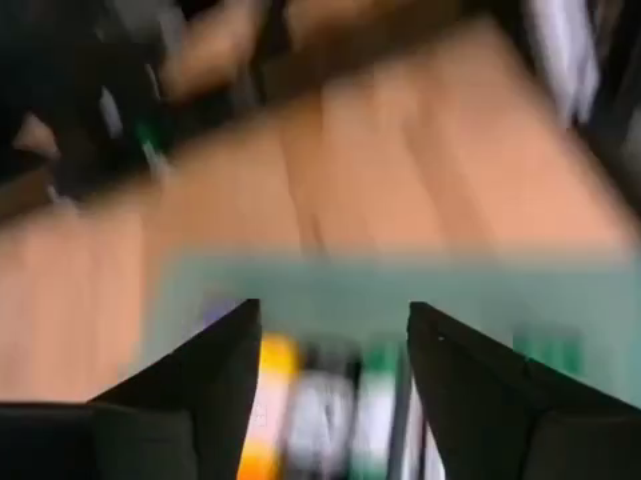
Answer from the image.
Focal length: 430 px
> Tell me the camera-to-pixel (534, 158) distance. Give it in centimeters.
29.0 centimeters.
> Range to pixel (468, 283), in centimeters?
26.5 centimeters.
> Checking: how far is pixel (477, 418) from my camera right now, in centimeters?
7.4 centimeters.
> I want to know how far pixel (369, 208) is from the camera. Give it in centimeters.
31.0 centimeters.
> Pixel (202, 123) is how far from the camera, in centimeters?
38.2 centimeters.
